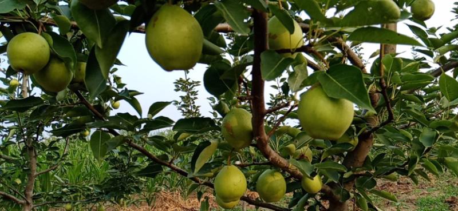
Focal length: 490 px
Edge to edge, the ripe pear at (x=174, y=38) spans 6.9 cm.
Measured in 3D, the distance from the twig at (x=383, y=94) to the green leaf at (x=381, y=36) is 41.2 cm.
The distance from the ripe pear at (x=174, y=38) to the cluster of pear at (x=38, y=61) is 28.6 cm.
